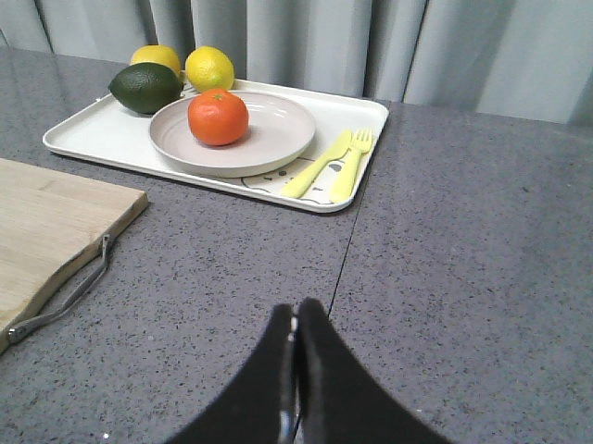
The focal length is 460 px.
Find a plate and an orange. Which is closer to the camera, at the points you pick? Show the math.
Plate: pixel (281, 131), depth ≈ 59.2 cm
Orange: pixel (217, 113), depth ≈ 51.8 cm
Compare the depths: 51.8 < 59.2
Answer: orange
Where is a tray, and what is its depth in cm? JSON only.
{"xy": [106, 134], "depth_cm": 57.2}
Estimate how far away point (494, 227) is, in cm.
45.1
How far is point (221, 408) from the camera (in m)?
0.070
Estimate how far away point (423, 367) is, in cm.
32.2
